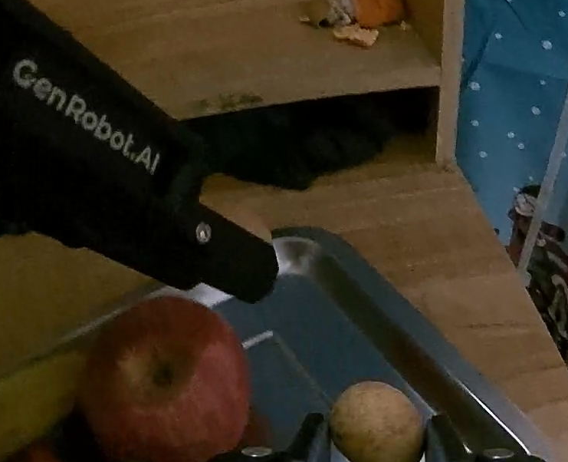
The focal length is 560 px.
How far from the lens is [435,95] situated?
330 millimetres

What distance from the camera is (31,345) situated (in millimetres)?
280

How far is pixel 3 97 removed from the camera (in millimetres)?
70

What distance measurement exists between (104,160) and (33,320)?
244 mm

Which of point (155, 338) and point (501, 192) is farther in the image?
point (501, 192)

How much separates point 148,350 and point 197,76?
19.6 cm

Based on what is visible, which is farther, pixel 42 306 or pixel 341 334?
pixel 42 306

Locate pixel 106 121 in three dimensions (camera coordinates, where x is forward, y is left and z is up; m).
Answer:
(0.084, 0.027, 0.017)

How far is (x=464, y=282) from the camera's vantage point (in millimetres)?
272

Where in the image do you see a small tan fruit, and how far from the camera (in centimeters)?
(377,428), 13.1 centimeters

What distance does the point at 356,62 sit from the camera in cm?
32.8

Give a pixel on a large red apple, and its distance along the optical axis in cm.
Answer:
[169,382], 19.1 cm

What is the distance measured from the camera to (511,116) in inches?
17.06

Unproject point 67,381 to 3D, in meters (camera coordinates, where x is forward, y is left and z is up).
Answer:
(0.216, 0.089, -0.058)

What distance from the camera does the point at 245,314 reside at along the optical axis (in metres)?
0.275

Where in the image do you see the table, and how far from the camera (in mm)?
(433, 217), 314 mm

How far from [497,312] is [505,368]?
0.111 feet

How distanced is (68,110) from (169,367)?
0.133m

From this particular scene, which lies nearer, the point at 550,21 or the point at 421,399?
the point at 421,399

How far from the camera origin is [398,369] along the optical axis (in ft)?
0.773
